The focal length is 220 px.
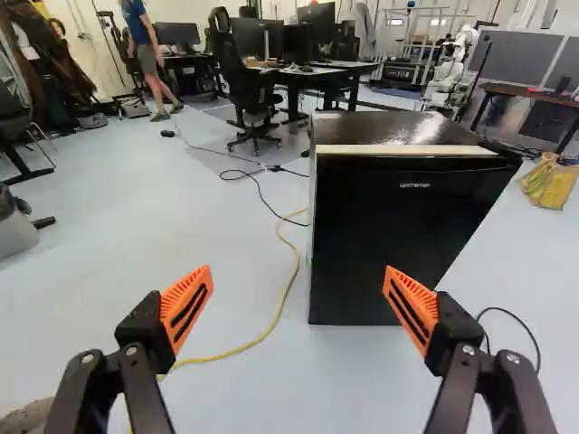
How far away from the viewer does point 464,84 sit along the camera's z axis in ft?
8.50

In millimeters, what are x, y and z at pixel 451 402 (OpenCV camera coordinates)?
(60, 69, 83)

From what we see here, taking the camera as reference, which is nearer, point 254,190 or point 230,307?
point 230,307

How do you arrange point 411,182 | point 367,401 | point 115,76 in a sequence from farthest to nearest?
point 115,76 → point 367,401 → point 411,182

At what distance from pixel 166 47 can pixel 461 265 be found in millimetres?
5754

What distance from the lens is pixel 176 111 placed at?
3903 millimetres

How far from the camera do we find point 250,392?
78.2cm

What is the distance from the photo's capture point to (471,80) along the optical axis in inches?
99.72

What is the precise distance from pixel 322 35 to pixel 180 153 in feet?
6.16

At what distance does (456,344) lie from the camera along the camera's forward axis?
0.11 metres

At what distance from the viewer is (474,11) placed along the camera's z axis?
16.455 feet

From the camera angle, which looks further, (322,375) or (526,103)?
(526,103)

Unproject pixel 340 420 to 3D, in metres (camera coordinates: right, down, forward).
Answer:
(0.141, 0.661, 0.726)

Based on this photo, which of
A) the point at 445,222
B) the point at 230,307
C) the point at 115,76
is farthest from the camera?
the point at 115,76

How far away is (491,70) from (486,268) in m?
2.70

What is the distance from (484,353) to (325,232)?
0.51 m

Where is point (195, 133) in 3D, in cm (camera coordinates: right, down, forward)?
(-143.7, -130.8, 297.3)

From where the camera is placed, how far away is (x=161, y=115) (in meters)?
3.54

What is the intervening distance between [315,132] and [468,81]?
318.8 cm

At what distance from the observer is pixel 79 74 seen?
2.99 metres

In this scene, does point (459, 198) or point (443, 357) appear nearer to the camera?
point (443, 357)

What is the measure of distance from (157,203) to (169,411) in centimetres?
143.1

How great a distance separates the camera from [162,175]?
6.711 feet
